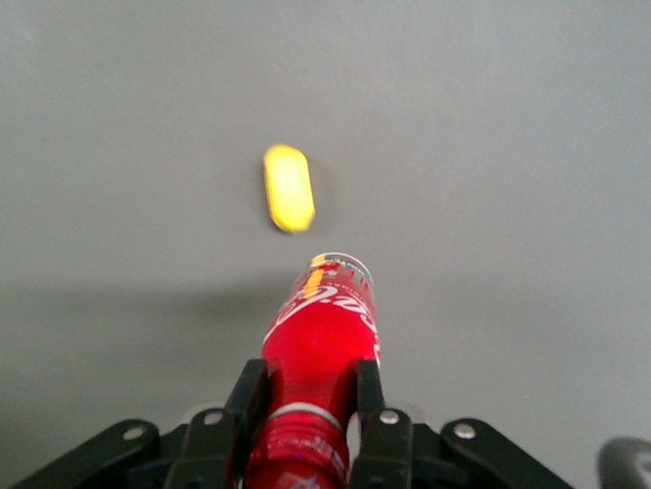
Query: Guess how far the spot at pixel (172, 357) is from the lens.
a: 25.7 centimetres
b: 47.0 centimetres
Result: b
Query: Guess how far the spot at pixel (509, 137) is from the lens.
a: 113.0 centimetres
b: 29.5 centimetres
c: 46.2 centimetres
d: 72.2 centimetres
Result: c
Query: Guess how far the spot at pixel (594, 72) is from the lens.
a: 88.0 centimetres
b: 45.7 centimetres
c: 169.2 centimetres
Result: b
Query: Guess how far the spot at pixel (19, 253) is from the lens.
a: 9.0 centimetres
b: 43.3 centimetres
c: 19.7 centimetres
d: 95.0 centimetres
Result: b
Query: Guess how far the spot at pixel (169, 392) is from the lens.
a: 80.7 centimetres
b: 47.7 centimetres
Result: b
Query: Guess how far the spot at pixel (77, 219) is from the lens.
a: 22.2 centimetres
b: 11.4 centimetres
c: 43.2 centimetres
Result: c
